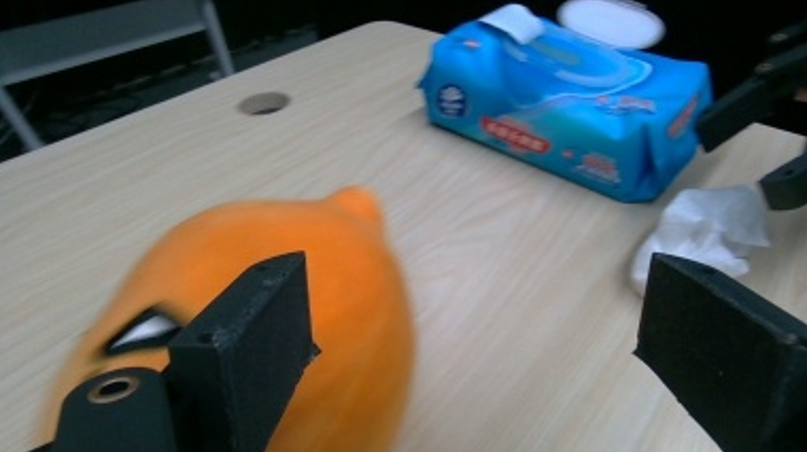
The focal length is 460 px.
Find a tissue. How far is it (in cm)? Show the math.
Position in the image: (712, 226)
Opposite edges: (640, 246), (765, 223)
Apparent size = √((765 - 640)² + (246 - 223)²) = 127 px
Physical size ≈ 6.8 cm
Depth = focal length · physical size / apparent size = 460 · 6.8 / 127 = 24.6 cm
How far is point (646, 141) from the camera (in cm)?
29.3
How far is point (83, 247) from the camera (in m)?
0.303
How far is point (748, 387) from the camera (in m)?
0.071
